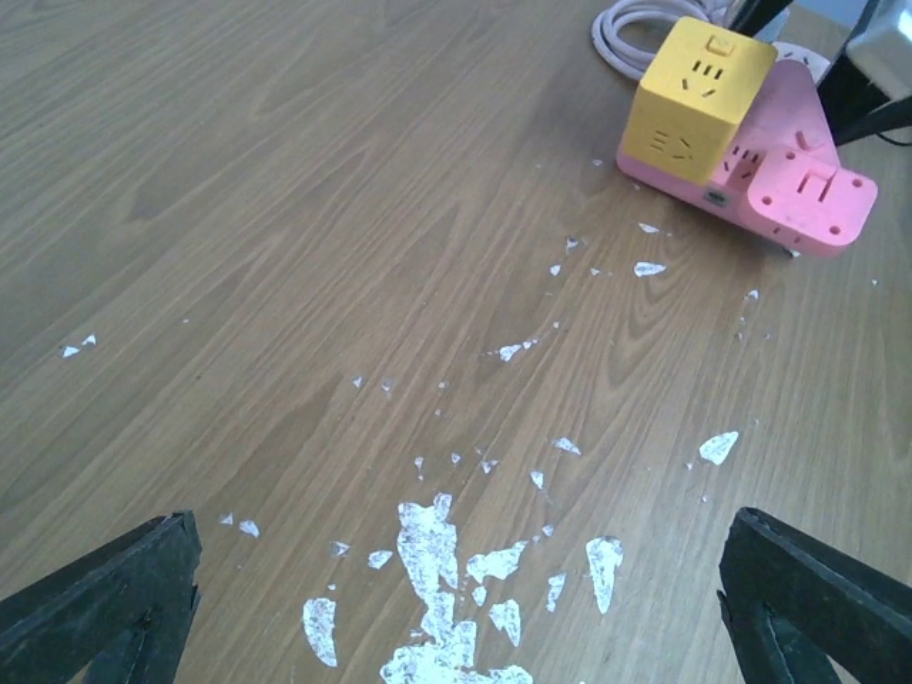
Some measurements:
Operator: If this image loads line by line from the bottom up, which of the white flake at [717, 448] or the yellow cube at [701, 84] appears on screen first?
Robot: The white flake
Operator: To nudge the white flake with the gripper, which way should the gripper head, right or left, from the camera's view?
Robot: Right
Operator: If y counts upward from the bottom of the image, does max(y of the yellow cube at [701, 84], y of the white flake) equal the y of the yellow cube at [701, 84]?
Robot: Yes
